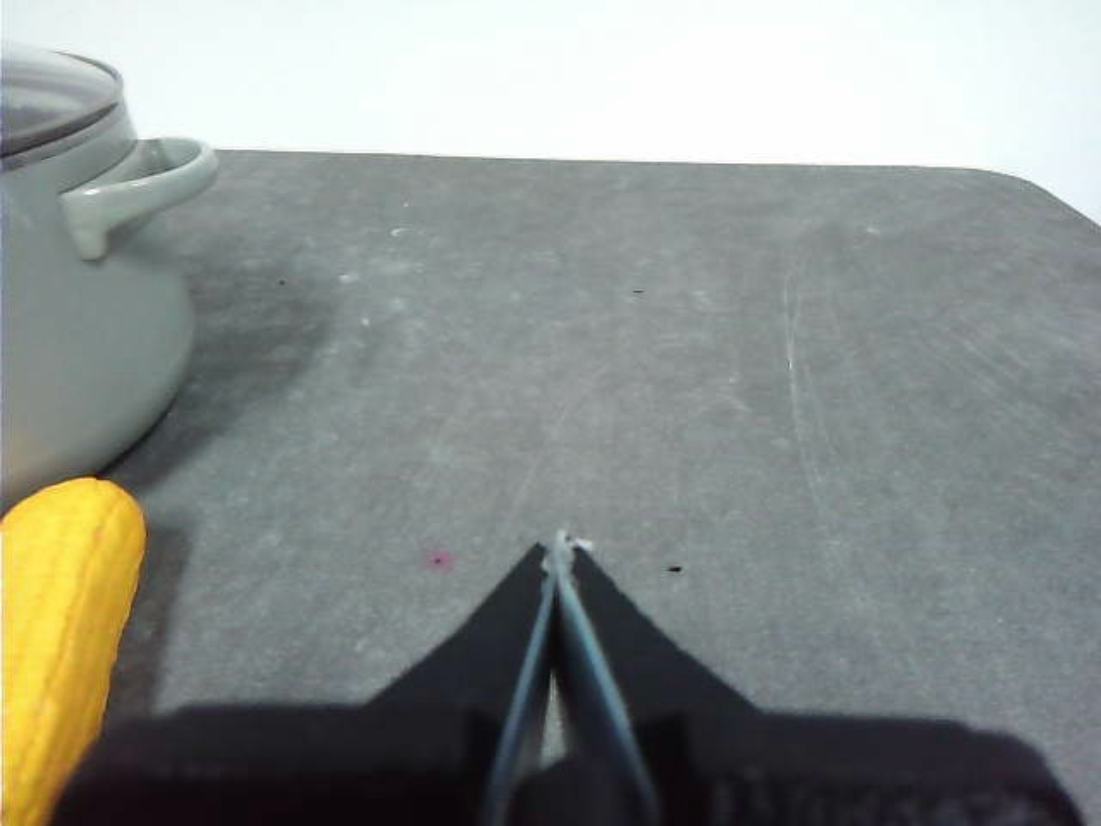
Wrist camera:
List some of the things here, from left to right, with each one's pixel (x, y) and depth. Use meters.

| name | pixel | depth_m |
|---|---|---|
| yellow corn cob | [73, 551] | 0.242 |
| gray pot | [98, 319] | 0.290 |

